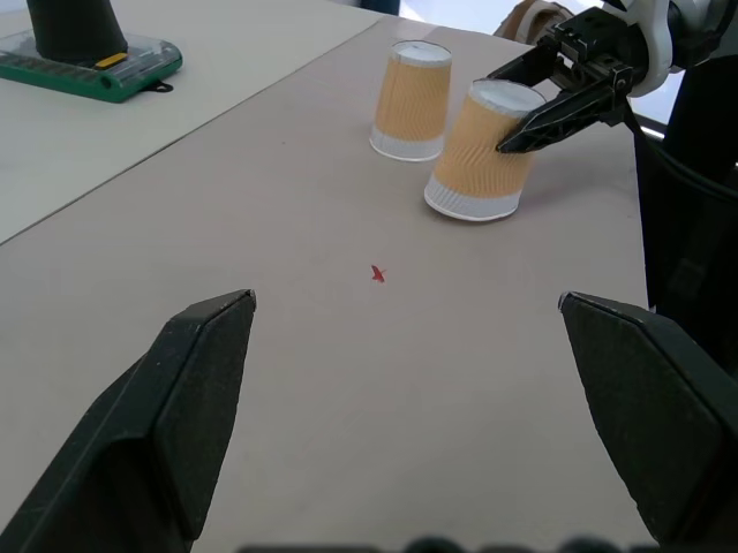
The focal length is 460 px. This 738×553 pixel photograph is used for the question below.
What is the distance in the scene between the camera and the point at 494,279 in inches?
11.42

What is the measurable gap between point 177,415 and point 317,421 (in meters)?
0.151

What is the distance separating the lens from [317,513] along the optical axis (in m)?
0.178

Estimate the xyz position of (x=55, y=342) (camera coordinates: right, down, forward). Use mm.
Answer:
(-157, 33, 224)

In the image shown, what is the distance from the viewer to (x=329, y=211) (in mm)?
327

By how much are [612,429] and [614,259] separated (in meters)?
0.269

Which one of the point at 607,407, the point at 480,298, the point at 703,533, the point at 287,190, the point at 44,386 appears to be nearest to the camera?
the point at 703,533

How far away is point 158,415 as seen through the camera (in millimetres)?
60

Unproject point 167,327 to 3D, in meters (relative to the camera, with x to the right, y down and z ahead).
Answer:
(-0.034, 0.009, 0.076)

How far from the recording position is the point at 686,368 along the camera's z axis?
6.7 cm

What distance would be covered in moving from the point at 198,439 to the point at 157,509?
0.035 feet

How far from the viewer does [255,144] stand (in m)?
0.388

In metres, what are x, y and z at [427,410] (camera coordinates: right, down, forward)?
(0.026, 0.063, 0.214)

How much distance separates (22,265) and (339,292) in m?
0.185

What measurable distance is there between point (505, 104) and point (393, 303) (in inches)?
5.84

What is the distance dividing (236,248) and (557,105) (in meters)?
0.222

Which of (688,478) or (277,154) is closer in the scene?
(688,478)

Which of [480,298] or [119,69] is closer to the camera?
[480,298]

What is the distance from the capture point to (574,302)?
0.301ft

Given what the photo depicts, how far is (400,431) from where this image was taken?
0.206 m

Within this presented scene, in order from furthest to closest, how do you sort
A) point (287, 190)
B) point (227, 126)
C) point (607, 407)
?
point (227, 126) > point (287, 190) > point (607, 407)

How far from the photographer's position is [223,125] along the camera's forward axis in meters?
0.410

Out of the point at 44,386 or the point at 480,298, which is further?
the point at 480,298
